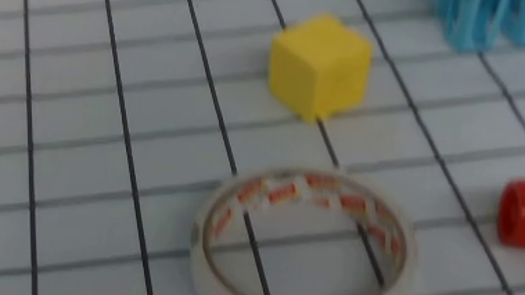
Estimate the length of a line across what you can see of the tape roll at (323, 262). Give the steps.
Real size ~ 9.3 cm
Endpoints: (191, 249), (415, 271)
Size in the image = sqrt((415 - 191)**2 + (271 - 249)**2) = 225 px
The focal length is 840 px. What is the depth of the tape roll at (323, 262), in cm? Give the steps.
Depth = focal length * real size / size in the image = 840 * 9.3 / 225 = 34.7 cm
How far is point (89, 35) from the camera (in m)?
0.510
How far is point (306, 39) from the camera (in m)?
0.433
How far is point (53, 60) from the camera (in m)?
0.495
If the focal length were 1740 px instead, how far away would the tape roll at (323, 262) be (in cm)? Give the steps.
Depth = focal length * real size / size in the image = 1740 * 9.3 / 225 = 71.9 cm
